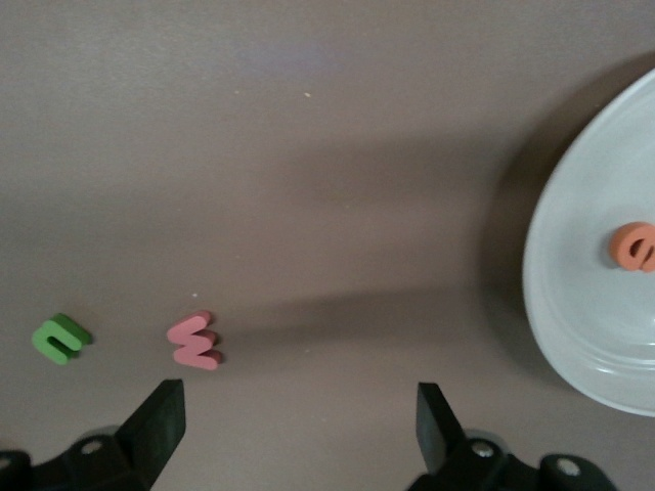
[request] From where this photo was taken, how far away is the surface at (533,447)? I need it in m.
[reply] Approximately 0.259 m
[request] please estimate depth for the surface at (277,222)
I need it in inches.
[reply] Approximately 8.2 in
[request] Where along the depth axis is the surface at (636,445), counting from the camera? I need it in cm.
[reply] Approximately 25.8 cm
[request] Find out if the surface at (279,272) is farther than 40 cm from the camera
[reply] No
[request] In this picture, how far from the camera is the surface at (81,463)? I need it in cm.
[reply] Approximately 9.9 cm
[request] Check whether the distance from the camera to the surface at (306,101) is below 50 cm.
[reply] Yes
